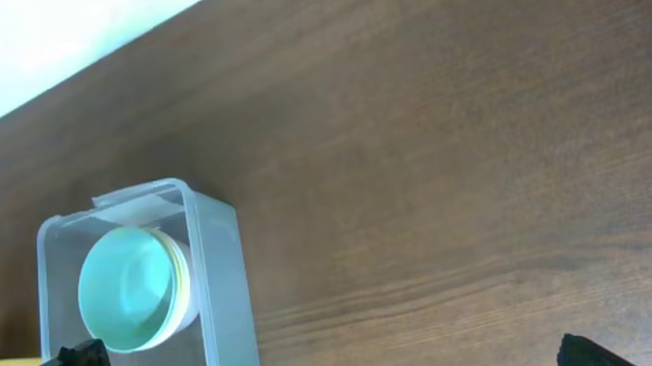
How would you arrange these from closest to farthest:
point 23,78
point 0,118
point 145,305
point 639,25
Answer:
point 639,25
point 145,305
point 23,78
point 0,118

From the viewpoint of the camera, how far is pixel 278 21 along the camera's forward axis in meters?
0.508

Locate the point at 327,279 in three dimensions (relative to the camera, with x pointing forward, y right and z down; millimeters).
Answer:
(426, 1, 94)

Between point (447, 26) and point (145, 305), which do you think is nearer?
point (447, 26)

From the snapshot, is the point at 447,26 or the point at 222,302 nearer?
the point at 222,302

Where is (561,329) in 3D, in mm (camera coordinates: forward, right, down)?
(349, 188, 118)

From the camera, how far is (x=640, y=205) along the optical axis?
1.141 ft

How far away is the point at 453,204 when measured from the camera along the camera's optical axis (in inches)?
15.71

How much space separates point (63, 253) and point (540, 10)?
521mm

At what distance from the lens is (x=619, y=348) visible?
1.092 ft

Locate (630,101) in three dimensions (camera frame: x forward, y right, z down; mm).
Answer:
(365, 250, -67)

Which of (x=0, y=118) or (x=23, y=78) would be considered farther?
(x=0, y=118)

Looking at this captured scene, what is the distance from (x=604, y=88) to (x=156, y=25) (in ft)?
1.670

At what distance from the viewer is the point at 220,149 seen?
501 mm

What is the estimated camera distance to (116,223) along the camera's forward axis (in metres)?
0.458

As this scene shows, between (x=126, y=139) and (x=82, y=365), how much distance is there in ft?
1.711

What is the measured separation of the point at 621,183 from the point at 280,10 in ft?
1.251

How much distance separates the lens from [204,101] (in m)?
0.523

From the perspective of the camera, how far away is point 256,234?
46.4cm

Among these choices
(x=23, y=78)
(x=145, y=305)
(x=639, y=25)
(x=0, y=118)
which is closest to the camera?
(x=639, y=25)

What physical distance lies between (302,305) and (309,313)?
11 mm

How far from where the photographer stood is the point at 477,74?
415 millimetres

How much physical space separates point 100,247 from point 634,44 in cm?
52.3
